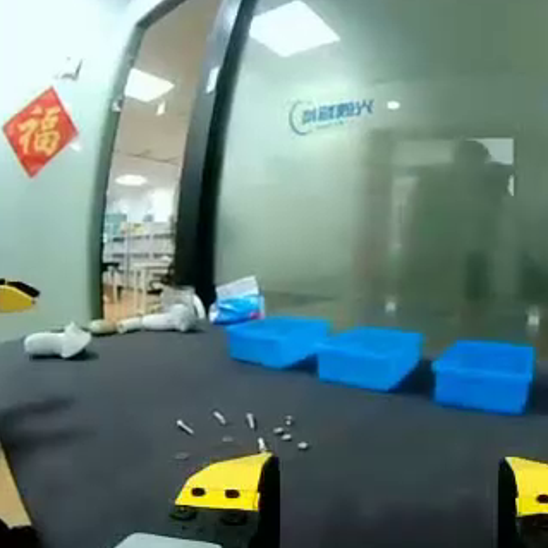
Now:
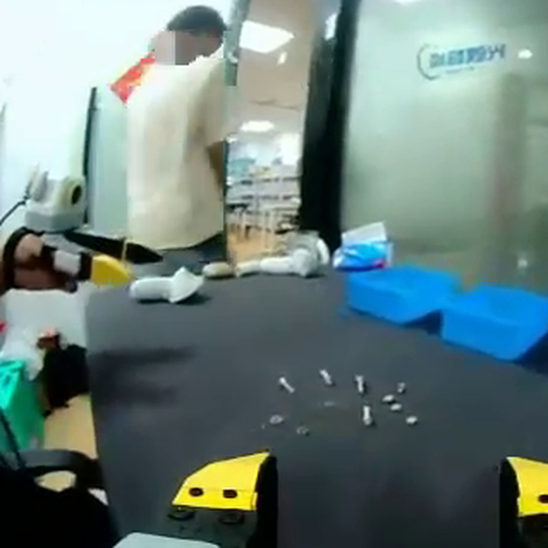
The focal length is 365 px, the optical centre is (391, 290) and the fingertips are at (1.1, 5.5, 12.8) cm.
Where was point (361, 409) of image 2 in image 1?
[256, 441]
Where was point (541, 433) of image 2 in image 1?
[427, 446]
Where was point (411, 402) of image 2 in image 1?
[300, 431]
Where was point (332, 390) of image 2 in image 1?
[227, 428]
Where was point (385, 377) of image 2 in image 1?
[272, 412]
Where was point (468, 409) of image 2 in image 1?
[354, 432]
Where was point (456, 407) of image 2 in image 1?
[344, 432]
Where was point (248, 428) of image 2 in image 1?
[156, 465]
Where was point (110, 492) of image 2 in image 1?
[42, 537]
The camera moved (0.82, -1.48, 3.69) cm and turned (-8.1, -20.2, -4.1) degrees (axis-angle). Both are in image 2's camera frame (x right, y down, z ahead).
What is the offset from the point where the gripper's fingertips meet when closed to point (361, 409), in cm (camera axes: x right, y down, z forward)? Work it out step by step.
Same point in image 1: (256, 441)
Lens distortion: too large to triangulate
Estimated depth ~ 30.7 cm
Right of the camera ~ -2.6 cm
Down from the camera ~ 10.5 cm
Offset = (right, down, depth) - fingertips = (-2.6, 10.5, 30.7) - (1.1, 5.5, 12.8) = (-3.7, 5.0, 17.9) cm
If I closed now, would that point be between the fingertips? no
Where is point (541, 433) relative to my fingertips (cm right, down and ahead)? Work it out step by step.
Same point in image 1: (427, 446)
Lens distortion: too large to triangulate
Estimated depth ~ 27.6 cm
Right of the camera ~ 12.9 cm
Down from the camera ~ 12.3 cm
Offset = (right, down, depth) - fingertips = (12.9, 12.3, 27.6) - (1.1, 5.5, 12.8) = (11.8, 6.8, 14.8) cm
If I closed now, would that point be between the fingertips? no
